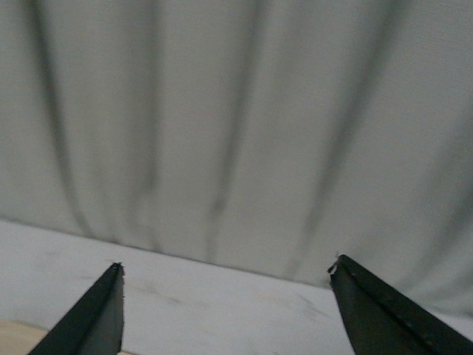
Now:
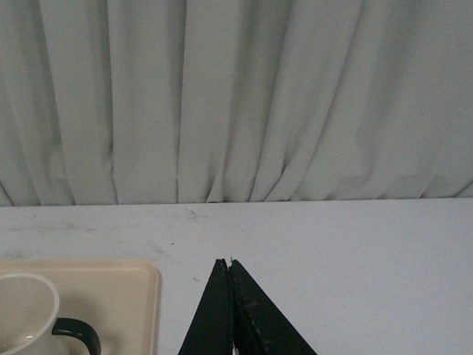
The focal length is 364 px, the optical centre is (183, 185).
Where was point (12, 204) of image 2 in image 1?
[86, 235]
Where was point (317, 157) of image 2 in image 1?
out of view
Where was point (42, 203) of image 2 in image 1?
[120, 243]
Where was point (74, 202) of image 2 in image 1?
[158, 250]
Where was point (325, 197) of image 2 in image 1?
out of view
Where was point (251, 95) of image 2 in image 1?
[452, 179]
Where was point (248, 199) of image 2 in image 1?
hidden
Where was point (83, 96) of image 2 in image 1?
[196, 144]
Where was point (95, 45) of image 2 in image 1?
[229, 80]
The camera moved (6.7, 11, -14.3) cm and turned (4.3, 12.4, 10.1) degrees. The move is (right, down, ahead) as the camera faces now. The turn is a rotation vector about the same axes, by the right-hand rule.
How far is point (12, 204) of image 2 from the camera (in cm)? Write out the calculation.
Match in image 1: (86, 235)
Lens distortion: small
Corrected for the turn = (86, 235) rotated by (-4.3, -12.4, -10.1) degrees = (7, 294)
Disparity in y = 294 - 204 = 90 px
Pixels from centre = 294 - 185 = 109 px
Depth = (focal length * move down - pixels from centre * move ahead) / disparity = (364 * 11 - 109 * (-14.3)) / 90 = (4004 - (-1558.7)) / 90 = 5562.7 / 90 = 61.8 cm
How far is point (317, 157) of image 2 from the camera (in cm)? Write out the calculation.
Match in image 1: out of view, so can't triangulate
Estimated depth: about 55.3 cm
